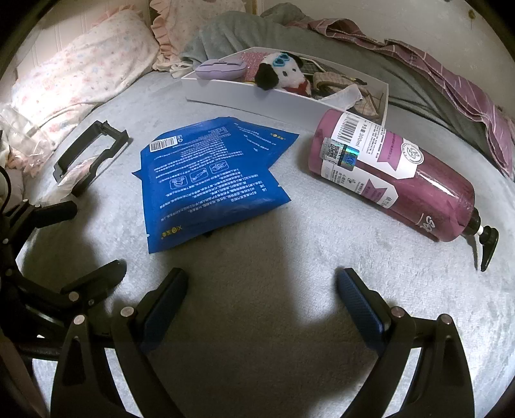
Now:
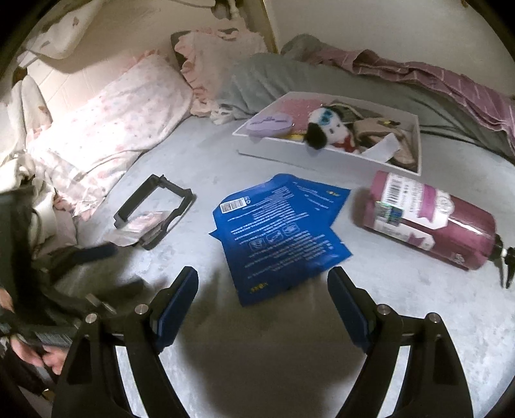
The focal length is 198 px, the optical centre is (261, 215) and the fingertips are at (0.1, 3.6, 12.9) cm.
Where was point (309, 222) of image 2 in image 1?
[243, 161]
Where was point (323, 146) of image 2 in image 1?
[273, 87]
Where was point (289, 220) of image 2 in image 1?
[219, 157]
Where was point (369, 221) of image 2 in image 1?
[315, 164]
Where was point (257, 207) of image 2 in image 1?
[188, 145]
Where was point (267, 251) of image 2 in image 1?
[187, 189]
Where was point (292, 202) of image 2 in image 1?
[227, 141]
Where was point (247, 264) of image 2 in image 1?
[163, 204]
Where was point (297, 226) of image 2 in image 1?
[227, 164]
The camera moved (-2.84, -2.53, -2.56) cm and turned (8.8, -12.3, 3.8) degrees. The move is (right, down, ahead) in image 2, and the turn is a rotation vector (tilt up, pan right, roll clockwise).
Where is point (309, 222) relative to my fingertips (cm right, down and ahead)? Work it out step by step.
Match in image 1: (243, 161)
Lens distortion: small
With the camera's turn undone = (243, 161) rotated by (-8.8, 12.3, -3.8) degrees = (283, 192)
Disparity in y = 192 - 222 = -30 px
Pixels from centre = 192 - 215 = -23 px
Depth = (focal length * move down - pixels from centre * move ahead) / disparity = (198 * (-2.53) - (-23) * (-2.56)) / (-30) = (-500.94 - 58.88) / (-30) = -559.82 / (-30) = 18.7 cm
Right of the camera = (x - centre x) * depth / focal length = (309 - 261) * 18.7 / 198 = 4.5 cm
Down from the camera = (y - centre y) * depth / focal length = (222 - 215) * 18.7 / 198 = 0.7 cm
From the fingertips = (right, down, depth) - fingertips = (4.5, 0.7, 18.7) - (0.1, 3.6, 12.9) = (4.4, -2.9, 5.8) cm
If I closed now, would that point be between the fingertips? no
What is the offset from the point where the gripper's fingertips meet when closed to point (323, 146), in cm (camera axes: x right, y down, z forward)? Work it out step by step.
Match in image 1: (273, 87)
Lens distortion: too large to triangulate
Estimated depth: about 20.7 cm
Right of the camera: about 7.0 cm
Down from the camera: about -7.9 cm
From the fingertips = (right, down, depth) - fingertips = (7.0, -7.9, 20.7) - (0.1, 3.6, 12.9) = (6.9, -11.5, 7.8) cm
If I closed now, would that point be between the fingertips? no
